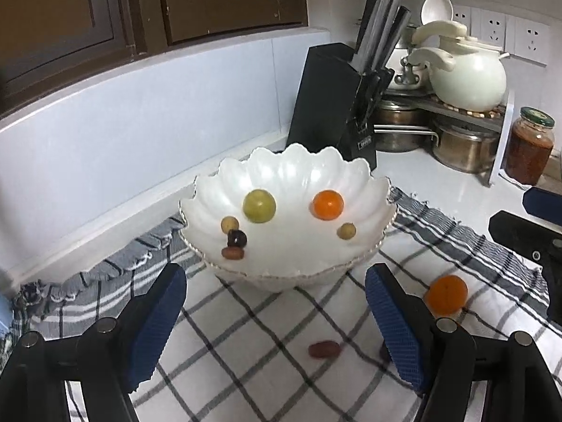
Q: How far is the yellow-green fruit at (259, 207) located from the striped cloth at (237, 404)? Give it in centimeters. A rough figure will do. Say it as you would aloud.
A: Twenty-six centimetres
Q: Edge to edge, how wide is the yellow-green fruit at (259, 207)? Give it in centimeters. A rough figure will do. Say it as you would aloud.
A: Five centimetres
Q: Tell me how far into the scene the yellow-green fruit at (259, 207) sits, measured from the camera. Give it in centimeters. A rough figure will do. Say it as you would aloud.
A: Forty-one centimetres
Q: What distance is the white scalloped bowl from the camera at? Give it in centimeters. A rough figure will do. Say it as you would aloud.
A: Thirty-eight centimetres
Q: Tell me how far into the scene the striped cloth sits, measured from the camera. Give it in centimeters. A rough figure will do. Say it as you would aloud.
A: Twenty-two centimetres
